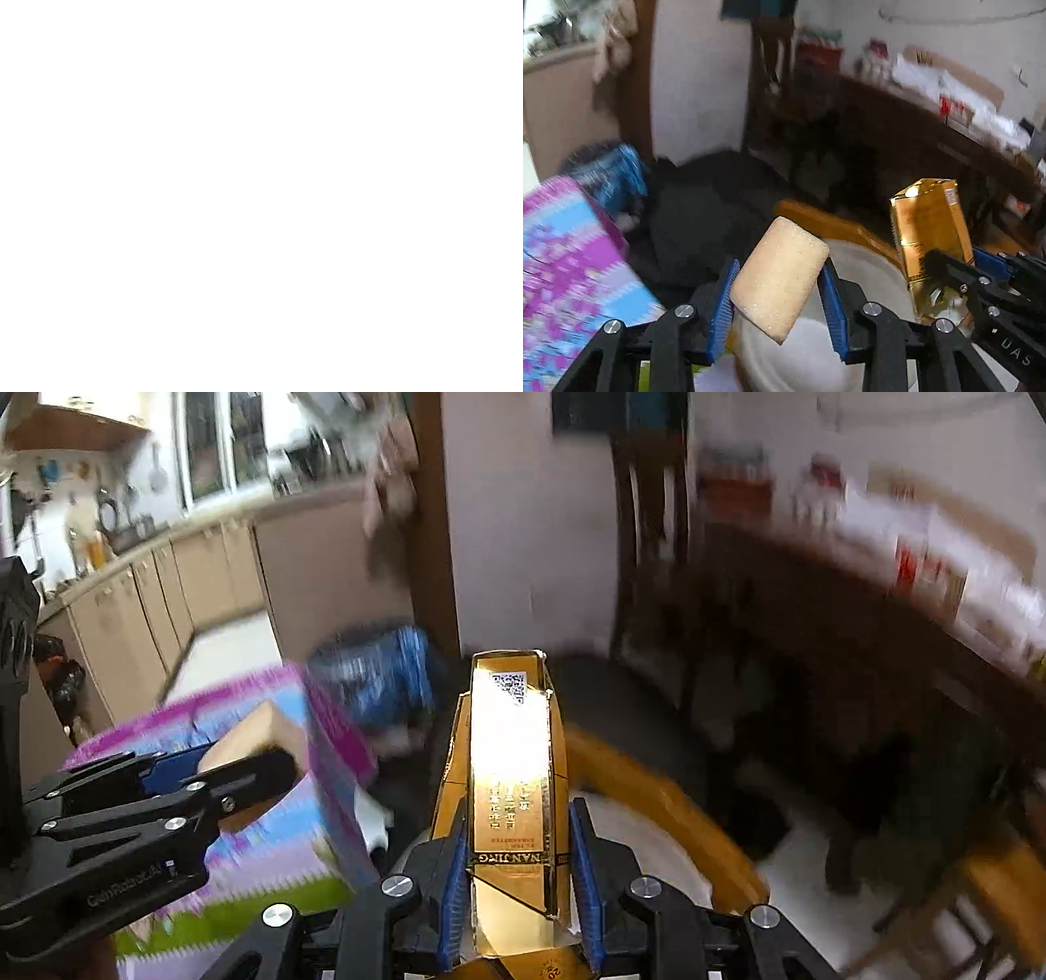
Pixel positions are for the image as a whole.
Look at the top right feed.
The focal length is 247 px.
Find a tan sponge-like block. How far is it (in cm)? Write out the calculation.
Pixel: (779, 285)
Endpoints: (746, 259), (808, 296)
Span in the image = √((808 - 746)² + (296 - 259)²) = 72 px
Actual span ≈ 3.0 cm
Distance = focal length · actual span / span in the image = 247 · 3.0 / 72 = 10.3 cm
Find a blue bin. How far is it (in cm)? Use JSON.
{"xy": [617, 176], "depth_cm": 76.8}
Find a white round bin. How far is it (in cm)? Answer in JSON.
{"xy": [813, 377], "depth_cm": 34.4}
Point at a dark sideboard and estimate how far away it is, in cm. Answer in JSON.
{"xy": [917, 133], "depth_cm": 53.5}
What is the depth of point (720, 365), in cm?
21.4
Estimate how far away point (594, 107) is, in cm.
87.9
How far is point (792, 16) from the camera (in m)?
1.454
